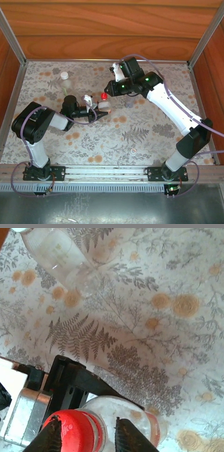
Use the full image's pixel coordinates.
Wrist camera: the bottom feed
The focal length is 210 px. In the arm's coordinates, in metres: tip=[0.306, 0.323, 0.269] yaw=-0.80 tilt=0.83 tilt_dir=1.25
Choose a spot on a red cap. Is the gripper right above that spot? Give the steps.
Red cap: at (75, 435)
Spot straight below the gripper: (163, 415)
Gap right in the picture ≈ -0.013 m
Gap up in the picture ≈ -0.004 m
Picture right, in the arm's axes = (cos(yaw), sin(yaw)) = (cos(-0.80), sin(-0.80)) = (0.697, -0.717)
Picture up, in the arm's axes = (-sin(yaw), cos(yaw)) = (0.717, 0.697)
Move = gap right · picture right + gap up · picture up = -0.013 · (0.697, -0.717) + (-0.004) · (0.717, 0.697) = (-0.012, 0.007) m
New position = tip + move = (0.306, 0.323) + (-0.012, 0.007) = (0.294, 0.330) m
Length of the move = √((-0.012)² + 0.007²) = 0.014 m
Lined up (within 0.02 m)? 0.014 < 0.02, so yes
